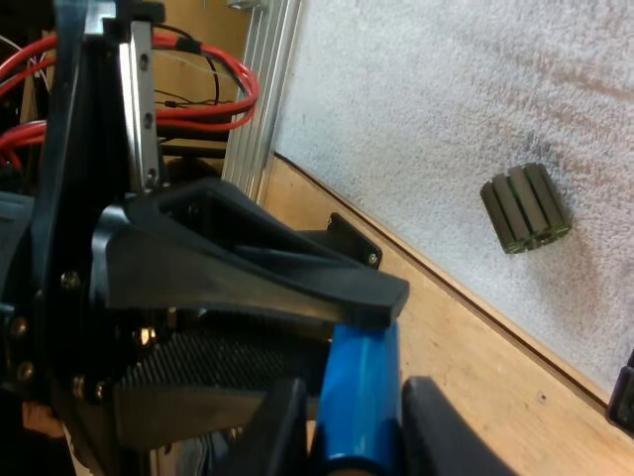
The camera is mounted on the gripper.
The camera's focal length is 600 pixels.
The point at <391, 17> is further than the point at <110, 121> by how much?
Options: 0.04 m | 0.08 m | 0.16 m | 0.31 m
0.31 m
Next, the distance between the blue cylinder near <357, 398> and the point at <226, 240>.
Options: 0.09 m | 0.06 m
0.09 m
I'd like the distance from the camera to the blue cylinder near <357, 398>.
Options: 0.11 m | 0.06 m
0.11 m
